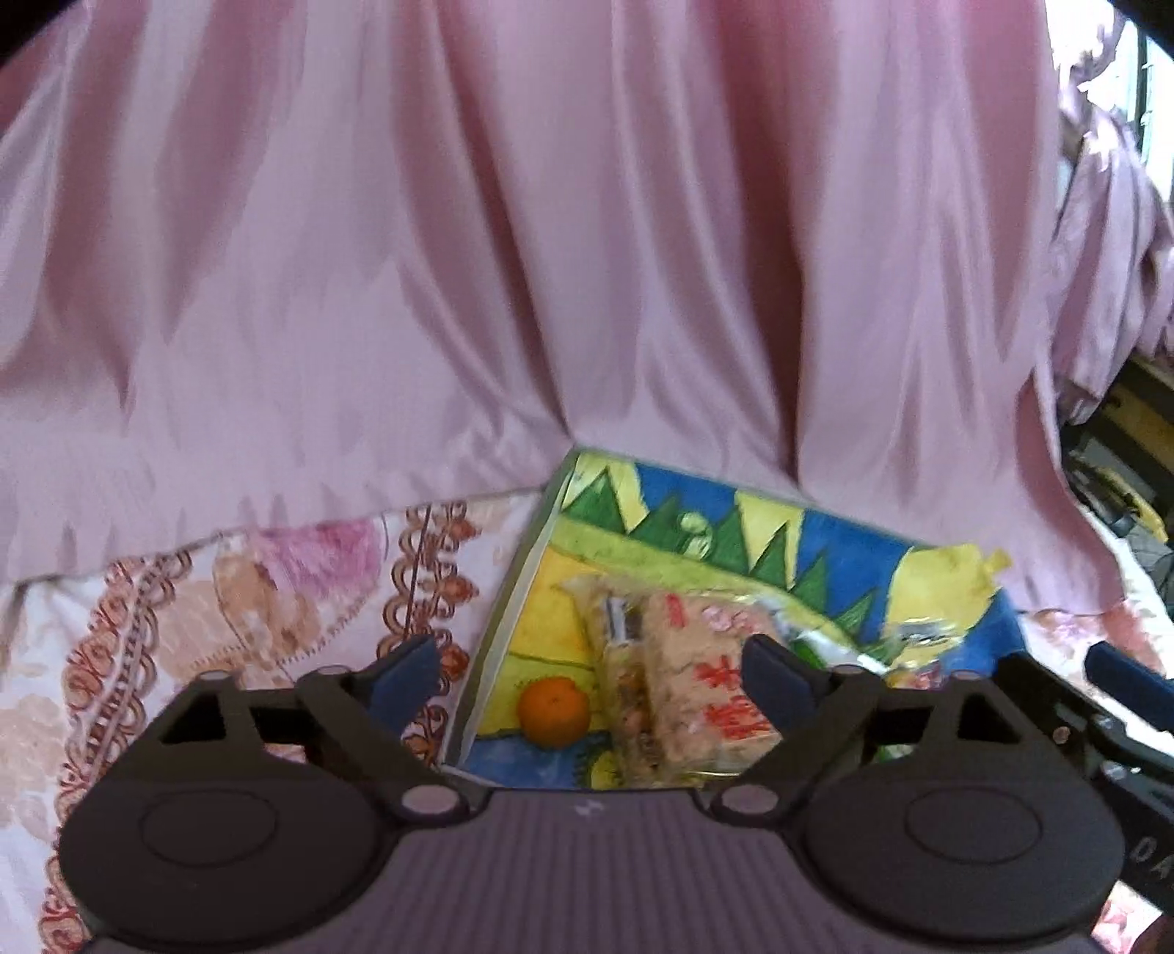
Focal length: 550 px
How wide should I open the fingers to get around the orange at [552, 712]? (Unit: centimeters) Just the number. 3.5
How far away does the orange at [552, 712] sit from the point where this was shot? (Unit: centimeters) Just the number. 22.9
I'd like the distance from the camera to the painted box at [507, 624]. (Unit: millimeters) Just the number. 276
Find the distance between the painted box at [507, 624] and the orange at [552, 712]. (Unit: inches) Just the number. 2.4
